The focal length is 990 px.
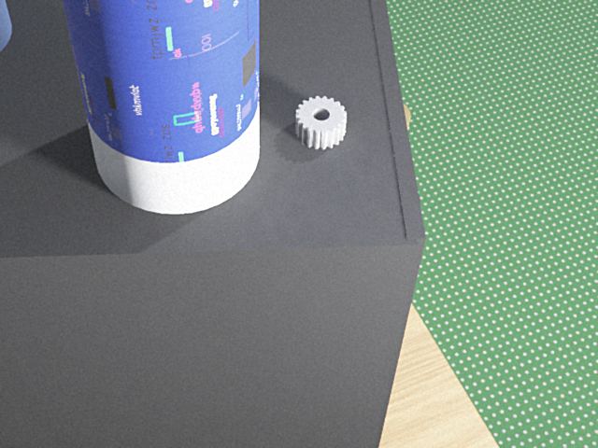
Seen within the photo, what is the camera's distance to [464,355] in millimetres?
2082

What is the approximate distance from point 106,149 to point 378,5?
213 mm

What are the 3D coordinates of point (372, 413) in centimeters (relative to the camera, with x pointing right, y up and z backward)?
(4.9, -12.6, -65.7)

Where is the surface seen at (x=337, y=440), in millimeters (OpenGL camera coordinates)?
(27, -150, -687)

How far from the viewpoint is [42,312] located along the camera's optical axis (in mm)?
533

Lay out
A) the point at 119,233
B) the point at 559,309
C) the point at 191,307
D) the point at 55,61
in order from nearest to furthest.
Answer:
1. the point at 119,233
2. the point at 191,307
3. the point at 55,61
4. the point at 559,309

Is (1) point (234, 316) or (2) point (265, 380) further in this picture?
(2) point (265, 380)

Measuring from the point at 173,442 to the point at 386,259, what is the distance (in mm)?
246

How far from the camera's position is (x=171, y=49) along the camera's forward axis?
1.378 ft

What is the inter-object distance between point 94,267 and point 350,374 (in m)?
0.187

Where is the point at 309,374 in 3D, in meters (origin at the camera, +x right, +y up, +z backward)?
(0.007, -0.092, -0.608)

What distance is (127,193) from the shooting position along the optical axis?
0.507 meters

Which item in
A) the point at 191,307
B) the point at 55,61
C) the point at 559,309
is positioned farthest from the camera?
the point at 559,309

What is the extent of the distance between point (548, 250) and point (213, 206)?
1.842 meters

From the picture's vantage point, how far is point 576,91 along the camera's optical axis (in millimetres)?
2558

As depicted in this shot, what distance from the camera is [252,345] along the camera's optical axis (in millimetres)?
575

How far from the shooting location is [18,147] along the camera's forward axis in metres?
0.535

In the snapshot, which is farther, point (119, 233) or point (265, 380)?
point (265, 380)

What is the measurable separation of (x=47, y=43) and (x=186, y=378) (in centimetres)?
21.6

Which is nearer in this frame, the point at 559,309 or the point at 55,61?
the point at 55,61

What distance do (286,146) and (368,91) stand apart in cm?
6.3

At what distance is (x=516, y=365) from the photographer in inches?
81.55

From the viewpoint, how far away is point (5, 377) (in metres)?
0.588
